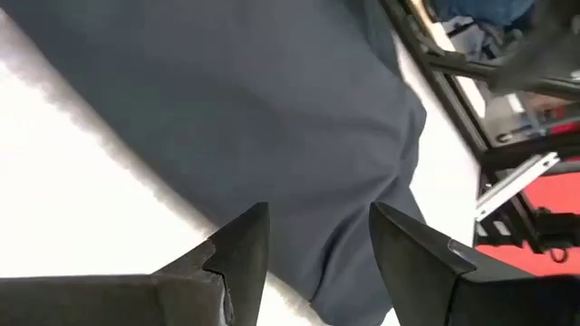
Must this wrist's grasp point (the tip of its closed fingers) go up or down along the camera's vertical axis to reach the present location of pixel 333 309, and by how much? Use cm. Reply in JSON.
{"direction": "down", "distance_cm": 8.8}

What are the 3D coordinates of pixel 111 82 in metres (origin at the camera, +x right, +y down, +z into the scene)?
(-0.100, -0.046, 0.162)

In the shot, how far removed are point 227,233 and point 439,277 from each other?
5.2cm

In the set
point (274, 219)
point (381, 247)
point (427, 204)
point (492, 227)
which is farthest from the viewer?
point (492, 227)

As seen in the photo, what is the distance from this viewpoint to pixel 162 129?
0.174 meters

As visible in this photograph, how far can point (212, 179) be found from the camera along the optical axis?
187mm

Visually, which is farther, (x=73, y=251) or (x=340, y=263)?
(x=340, y=263)

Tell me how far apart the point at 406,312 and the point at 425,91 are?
44.0cm

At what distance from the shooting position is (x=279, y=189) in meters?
0.216

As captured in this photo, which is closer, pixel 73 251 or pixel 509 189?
pixel 73 251

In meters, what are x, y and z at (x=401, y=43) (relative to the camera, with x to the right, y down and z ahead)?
(0.161, -0.181, 0.433)

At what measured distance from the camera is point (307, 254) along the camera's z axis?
0.208m

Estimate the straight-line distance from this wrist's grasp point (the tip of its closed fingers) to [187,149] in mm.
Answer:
107

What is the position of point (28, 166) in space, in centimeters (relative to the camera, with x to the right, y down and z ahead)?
(-13.5, 0.0, 14.9)

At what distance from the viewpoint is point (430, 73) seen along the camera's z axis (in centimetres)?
45.0

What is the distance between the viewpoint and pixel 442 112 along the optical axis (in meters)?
0.475

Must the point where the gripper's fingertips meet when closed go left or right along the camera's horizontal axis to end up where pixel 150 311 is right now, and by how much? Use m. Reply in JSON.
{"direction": "left", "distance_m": 0.028}

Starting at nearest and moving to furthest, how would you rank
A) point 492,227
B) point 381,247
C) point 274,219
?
1. point 381,247
2. point 274,219
3. point 492,227

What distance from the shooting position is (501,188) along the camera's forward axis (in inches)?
18.64

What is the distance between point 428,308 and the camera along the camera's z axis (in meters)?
0.069

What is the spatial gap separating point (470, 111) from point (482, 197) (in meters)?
0.150

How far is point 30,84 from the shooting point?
154mm

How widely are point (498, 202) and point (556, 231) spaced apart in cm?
24.3

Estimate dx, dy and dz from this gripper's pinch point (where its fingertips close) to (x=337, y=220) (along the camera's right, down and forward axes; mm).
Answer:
(25, 24, 121)

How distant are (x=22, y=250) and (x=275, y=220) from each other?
0.444 feet

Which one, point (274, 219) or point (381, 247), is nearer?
point (381, 247)

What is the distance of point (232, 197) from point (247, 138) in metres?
0.043
